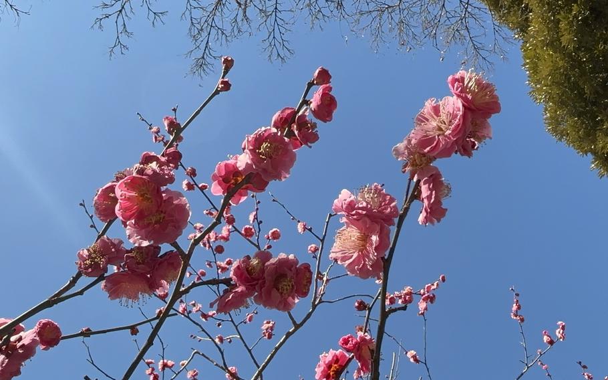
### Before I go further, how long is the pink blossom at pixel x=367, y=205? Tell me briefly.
Looks like 2.8 centimetres.

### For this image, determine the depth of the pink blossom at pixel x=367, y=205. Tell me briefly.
Roughly 25.1 centimetres from the viewpoint.

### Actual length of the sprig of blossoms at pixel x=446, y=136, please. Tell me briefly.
close to 7.1 centimetres

